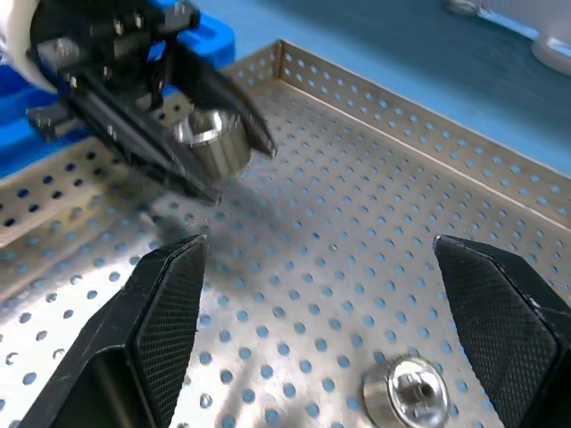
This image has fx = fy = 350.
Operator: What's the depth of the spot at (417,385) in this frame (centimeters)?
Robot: 16.4 cm
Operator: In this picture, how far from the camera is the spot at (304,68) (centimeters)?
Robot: 33.6 cm
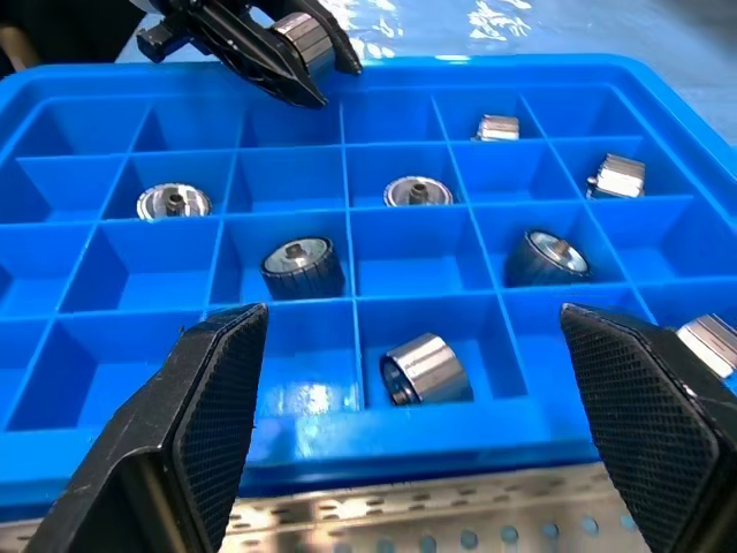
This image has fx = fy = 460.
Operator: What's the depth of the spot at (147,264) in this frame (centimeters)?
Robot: 20.6 cm
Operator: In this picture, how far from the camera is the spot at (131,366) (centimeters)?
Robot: 17.8 cm
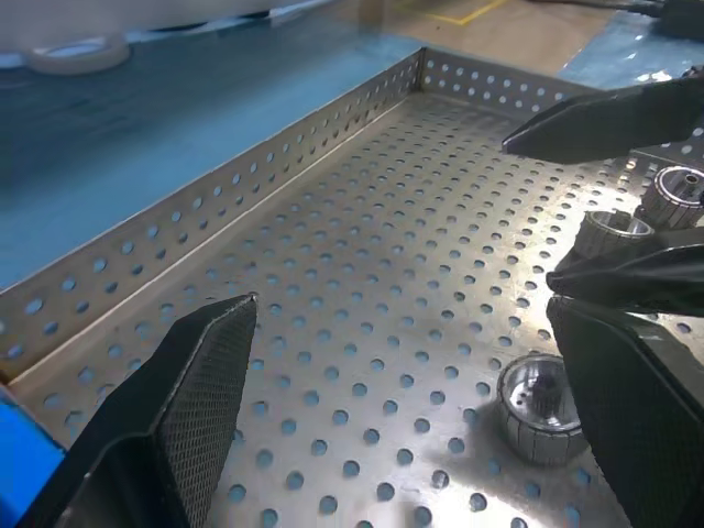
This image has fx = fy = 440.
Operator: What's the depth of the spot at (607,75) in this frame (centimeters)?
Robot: 46.6 cm
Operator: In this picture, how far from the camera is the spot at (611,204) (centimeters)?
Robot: 28.8 cm
